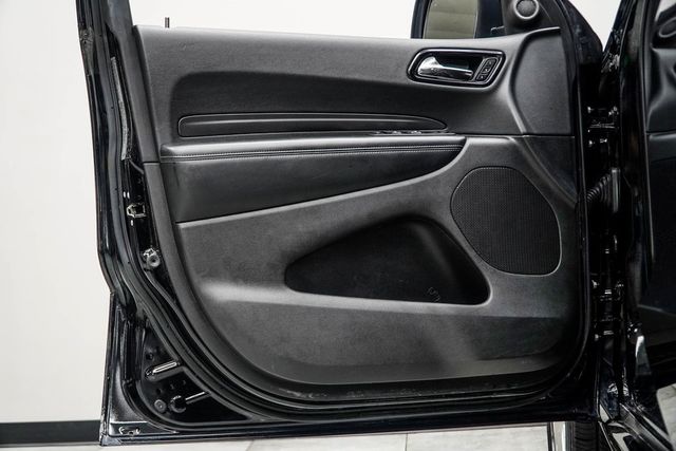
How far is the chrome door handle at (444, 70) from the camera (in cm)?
244.0
